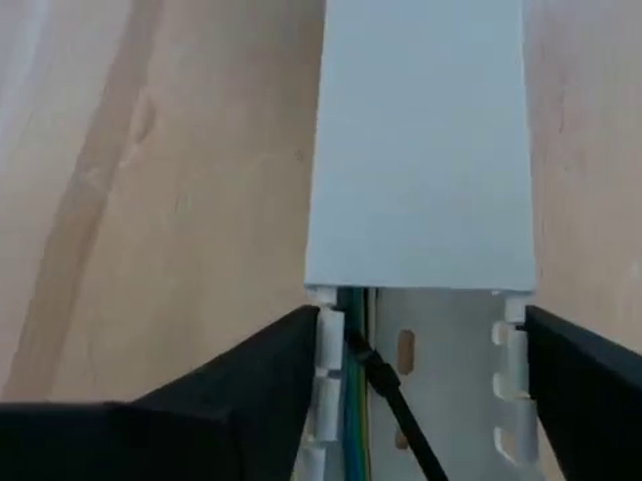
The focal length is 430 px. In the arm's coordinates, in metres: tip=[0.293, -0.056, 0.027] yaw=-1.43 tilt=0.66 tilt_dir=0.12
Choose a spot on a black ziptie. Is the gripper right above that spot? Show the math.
Black ziptie: pixel (409, 422)
Where the gripper would land: (399, 332)
Gap right in the picture ≈ 0.001 m
Gap up in the picture ≈ -0.026 m
Picture right, in the arm's axes = (cos(yaw), sin(yaw)) = (cos(-1.43), sin(-1.43)) = (0.140, -0.990)
Picture up, in the arm's axes = (-sin(yaw), cos(yaw)) = (0.990, 0.140)
Move = gap right × picture right + gap up × picture up = 0.001 × (0.140, -0.990) + (-0.026) × (0.990, 0.140) = (-0.026, -0.005) m
New position = tip + move = (0.293, -0.056) + (-0.026, -0.005) = (0.267, -0.061) m
Length of the move = √((-0.026)² + (-0.005)²) = 0.026 m
Lined up (within 0.02 m)? 0.026 ≥ 0.02, so no
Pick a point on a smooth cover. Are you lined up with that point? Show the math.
Smooth cover: pixel (420, 147)
Where the gripper would land: (399, 332)
Gap right in the picture ≈ 0.002 m
Gap up in the picture ≈ 0.035 m
Picture right, in the arm's axes = (cos(yaw), sin(yaw)) = (cos(-1.43), sin(-1.43)) = (0.140, -0.990)
Picture up, in the arm's axes = (-sin(yaw), cos(yaw)) = (0.990, 0.140)
Move = gap right × picture right + gap up × picture up = 0.002 × (0.140, -0.990) + 0.035 × (0.990, 0.140) = (0.035, 0.003) m
New position = tip + move = (0.293, -0.056) + (0.035, 0.003) = (0.328, -0.053) m
Length of the move = √(0.035² + 0.003²) = 0.035 m
Lined up (within 0.02 m)? 0.035 ≥ 0.02, so no
